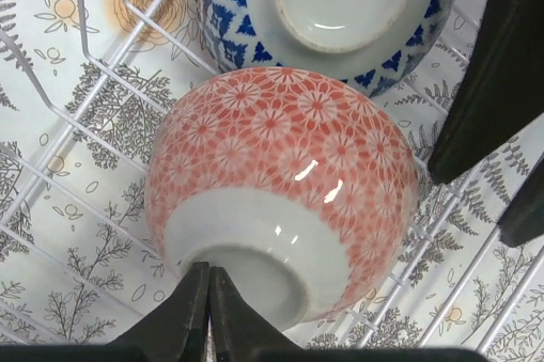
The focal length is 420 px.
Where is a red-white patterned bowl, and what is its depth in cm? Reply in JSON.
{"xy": [281, 177], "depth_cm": 13.0}
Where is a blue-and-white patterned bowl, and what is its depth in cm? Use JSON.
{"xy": [355, 22], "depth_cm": 15.2}
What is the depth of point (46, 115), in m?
0.22
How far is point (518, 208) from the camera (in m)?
0.12
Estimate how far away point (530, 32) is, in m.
0.13
